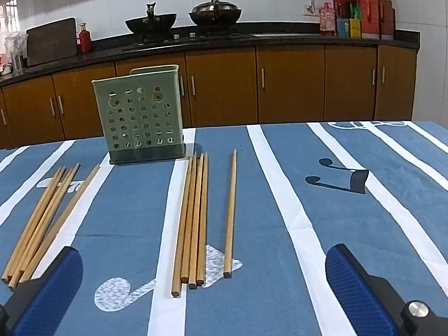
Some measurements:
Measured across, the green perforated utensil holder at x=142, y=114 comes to 5 inches.
